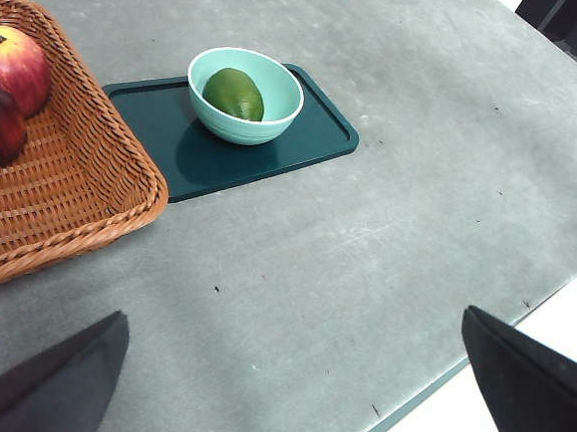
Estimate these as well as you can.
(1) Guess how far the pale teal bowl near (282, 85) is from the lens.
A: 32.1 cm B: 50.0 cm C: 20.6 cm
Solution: B
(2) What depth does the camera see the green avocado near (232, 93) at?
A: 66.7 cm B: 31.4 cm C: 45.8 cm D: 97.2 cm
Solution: C
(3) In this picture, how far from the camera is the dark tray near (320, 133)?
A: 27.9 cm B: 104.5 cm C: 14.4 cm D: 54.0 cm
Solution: D
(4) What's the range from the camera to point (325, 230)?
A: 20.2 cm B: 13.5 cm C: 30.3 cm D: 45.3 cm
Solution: D
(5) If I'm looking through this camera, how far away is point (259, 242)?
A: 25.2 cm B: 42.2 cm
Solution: B
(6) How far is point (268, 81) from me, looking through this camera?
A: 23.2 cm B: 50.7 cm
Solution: B
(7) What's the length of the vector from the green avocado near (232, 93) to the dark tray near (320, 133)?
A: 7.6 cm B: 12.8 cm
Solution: B
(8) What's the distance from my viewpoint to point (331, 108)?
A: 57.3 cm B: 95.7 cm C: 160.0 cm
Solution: A
